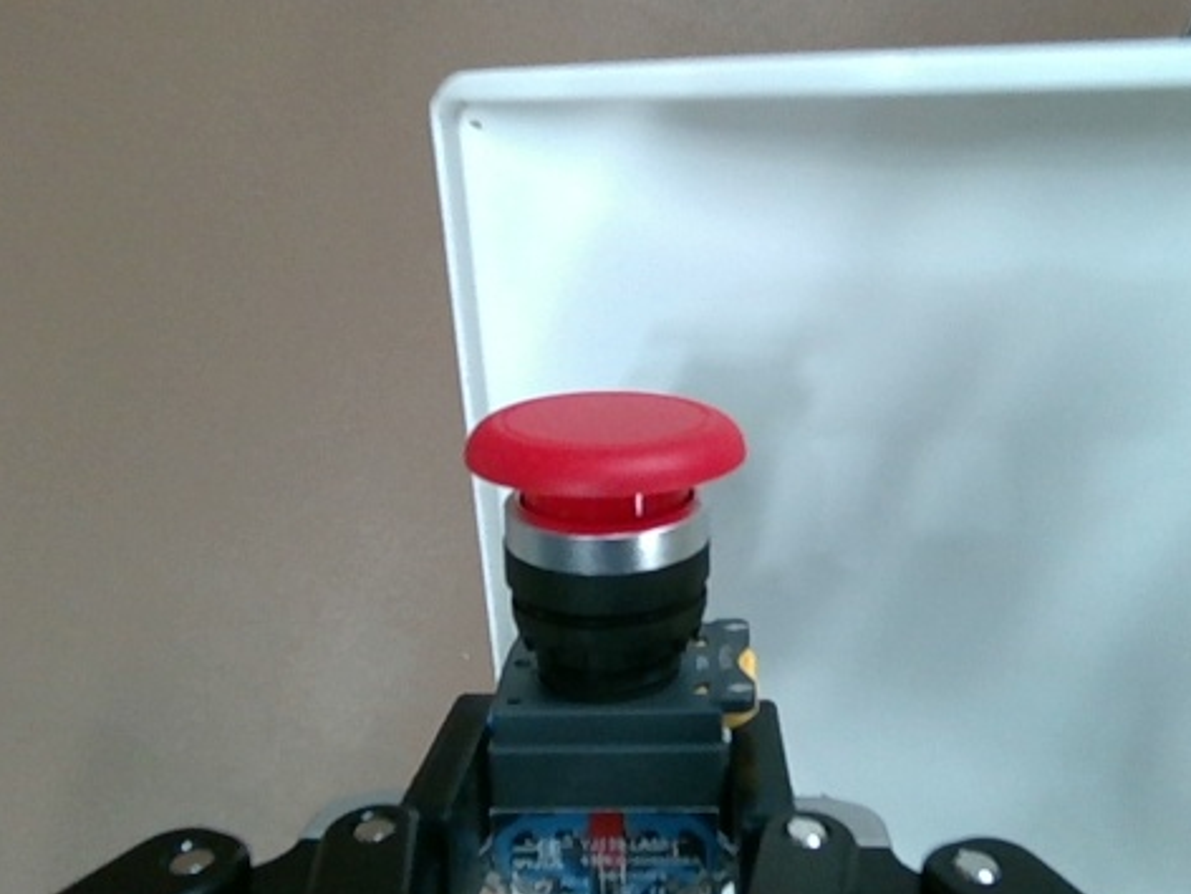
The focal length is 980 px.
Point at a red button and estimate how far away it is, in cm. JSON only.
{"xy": [596, 460], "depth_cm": 12.9}
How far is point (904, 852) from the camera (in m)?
0.251
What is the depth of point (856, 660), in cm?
23.3
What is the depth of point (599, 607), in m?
0.131
